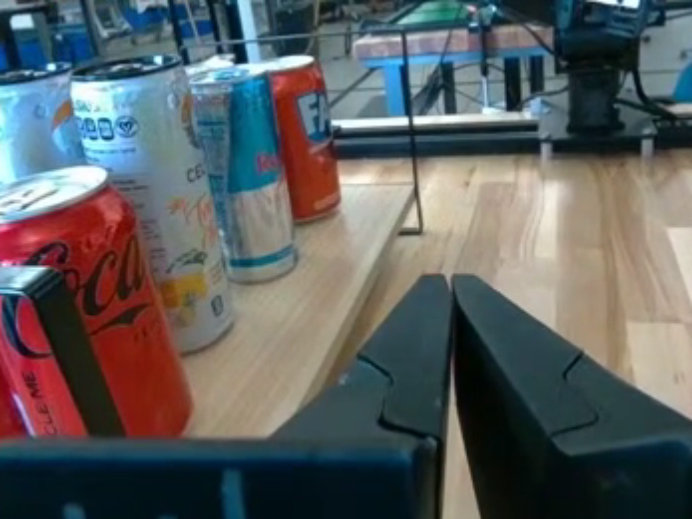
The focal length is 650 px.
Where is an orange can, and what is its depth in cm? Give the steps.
Location: (298, 84)
Edges: (293, 56), (318, 215)
Apparent size = √((318 - 293)² + (215 - 56)²) = 161 px
True size ≈ 12.3 cm
Depth = focal length · true size / apparent size = 650 · 12.3 / 161 = 49.7 cm
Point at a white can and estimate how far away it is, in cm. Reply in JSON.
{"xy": [134, 104], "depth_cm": 30.0}
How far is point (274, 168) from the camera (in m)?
0.410
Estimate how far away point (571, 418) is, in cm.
6.0
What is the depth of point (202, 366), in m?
0.343
